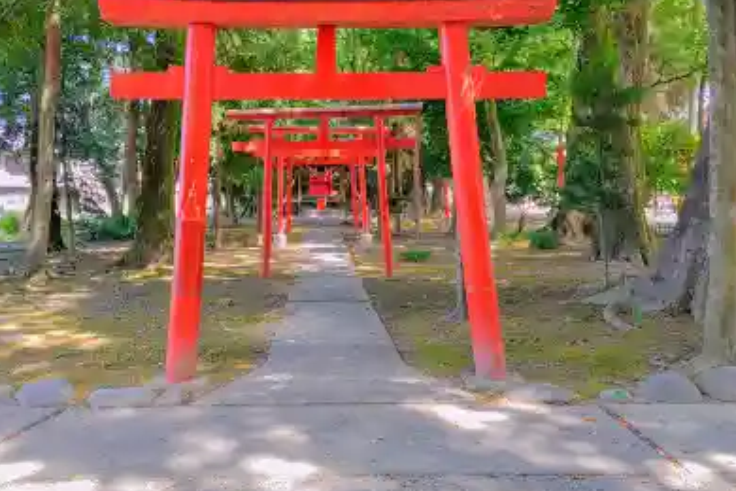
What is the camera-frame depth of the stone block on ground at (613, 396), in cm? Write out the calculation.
Opposite edges: (598, 396), (632, 395)
Physical size across the line of sight ≈ 24.0 cm
Size in the image = √((632 − 598)² + (396 − 395)²) = 34 px
Focal length ≈ 790 px
Depth = focal length × physical size / size in the image = 790 × 24.0 / 34 = 557.6 cm
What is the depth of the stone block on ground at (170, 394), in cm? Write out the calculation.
Opposite edges: (155, 398), (191, 396)
Physical size across the line of sight ≈ 25.3 cm
Size in the image = √((191 − 155)² + (398 − 396)²) = 36 px
Depth = focal length × physical size / size in the image = 790 × 25.3 / 36 = 555.2 cm
